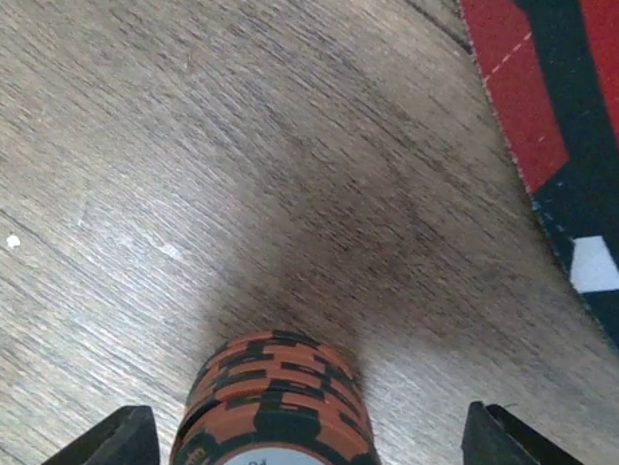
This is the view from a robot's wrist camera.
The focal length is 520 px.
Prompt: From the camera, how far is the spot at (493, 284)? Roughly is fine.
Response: 11cm

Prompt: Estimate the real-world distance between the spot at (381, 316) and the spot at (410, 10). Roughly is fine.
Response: 6cm

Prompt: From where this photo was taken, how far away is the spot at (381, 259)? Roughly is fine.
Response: 11cm

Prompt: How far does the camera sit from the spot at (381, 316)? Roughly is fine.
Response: 11cm

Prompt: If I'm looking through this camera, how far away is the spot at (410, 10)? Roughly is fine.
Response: 10cm

